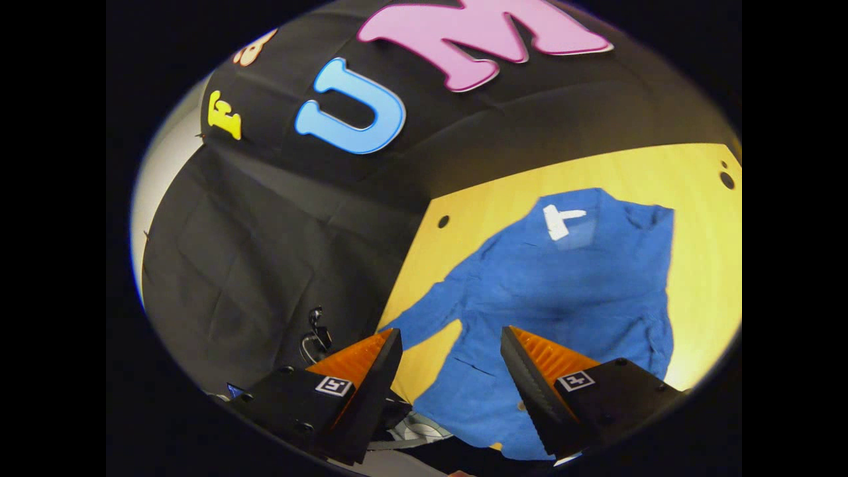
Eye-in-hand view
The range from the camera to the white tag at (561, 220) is 14 inches.
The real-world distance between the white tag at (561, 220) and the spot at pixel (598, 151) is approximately 9 inches.
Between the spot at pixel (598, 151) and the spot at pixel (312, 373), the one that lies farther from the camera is the spot at pixel (598, 151).
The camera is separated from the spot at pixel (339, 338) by 38 inches.
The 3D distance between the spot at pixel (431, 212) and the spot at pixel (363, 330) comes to 32 inches.
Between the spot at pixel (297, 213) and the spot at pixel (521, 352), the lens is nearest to the spot at pixel (521, 352).
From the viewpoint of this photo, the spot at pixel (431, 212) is 32 inches away.
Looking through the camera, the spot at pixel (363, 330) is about 41 inches away.
